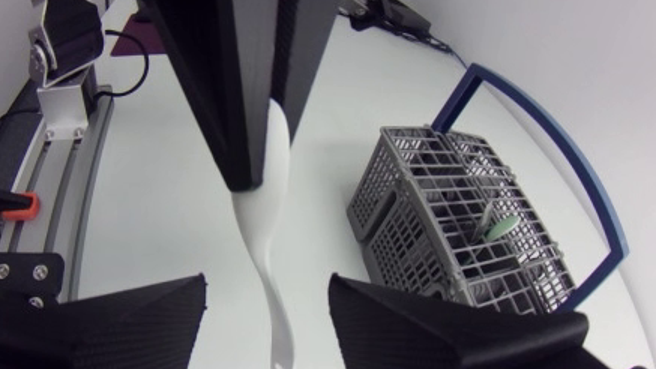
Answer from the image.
Distance of the point at (47, 32) from the lens?

23 cm

Give the depth of the point at (485, 146) relative to the camera.

36 cm

Which sits further from the lens, the point at (505, 240) or the point at (547, 84)?

the point at (547, 84)

What's the camera's distance to the point at (228, 233)?

33 cm

